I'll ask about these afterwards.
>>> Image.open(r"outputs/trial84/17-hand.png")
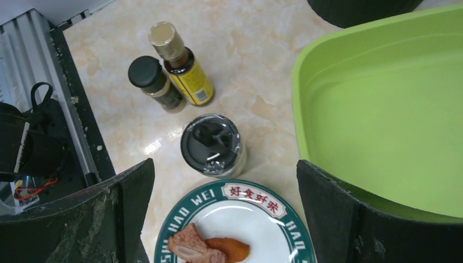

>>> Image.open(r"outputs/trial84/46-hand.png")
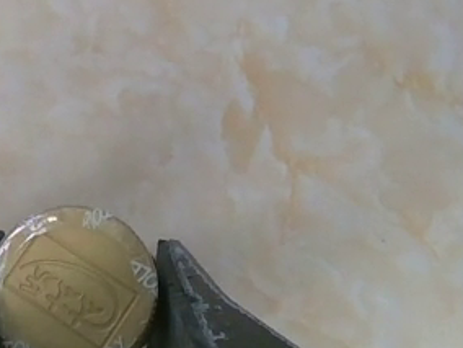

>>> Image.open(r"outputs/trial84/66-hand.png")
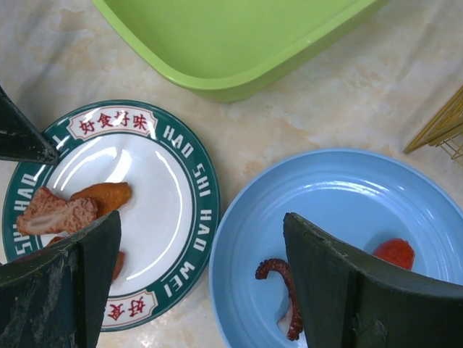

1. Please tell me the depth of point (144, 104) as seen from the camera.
28.6 cm
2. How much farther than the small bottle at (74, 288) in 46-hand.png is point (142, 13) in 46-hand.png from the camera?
18.4 cm
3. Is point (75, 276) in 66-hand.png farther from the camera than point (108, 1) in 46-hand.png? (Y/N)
N
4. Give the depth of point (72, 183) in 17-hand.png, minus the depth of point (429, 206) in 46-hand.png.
7.4 cm
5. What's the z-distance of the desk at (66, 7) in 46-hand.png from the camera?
29.3 cm
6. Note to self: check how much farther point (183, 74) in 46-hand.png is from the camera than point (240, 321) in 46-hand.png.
18.6 cm
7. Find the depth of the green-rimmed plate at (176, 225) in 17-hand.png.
31.5 cm
